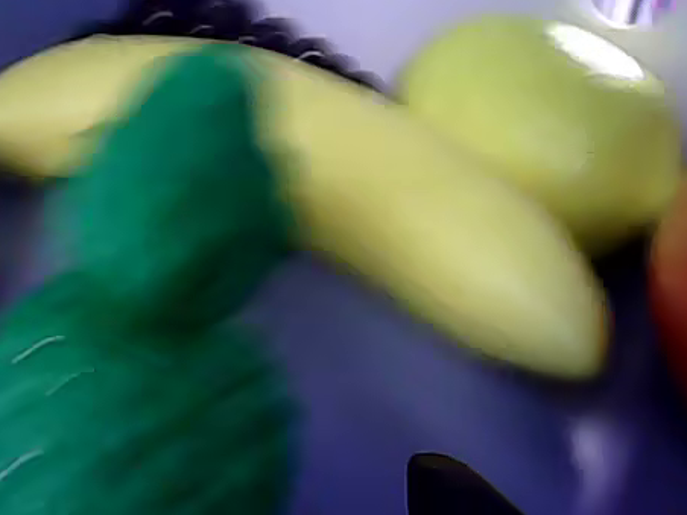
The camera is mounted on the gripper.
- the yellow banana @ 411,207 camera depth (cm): 19.9
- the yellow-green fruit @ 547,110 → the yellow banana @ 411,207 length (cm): 4.7
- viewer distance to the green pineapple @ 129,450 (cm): 11.1
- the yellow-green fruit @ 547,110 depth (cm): 22.4
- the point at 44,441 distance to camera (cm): 11.0
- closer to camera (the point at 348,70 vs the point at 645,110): point at 645,110
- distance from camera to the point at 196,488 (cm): 11.5
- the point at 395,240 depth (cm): 19.9
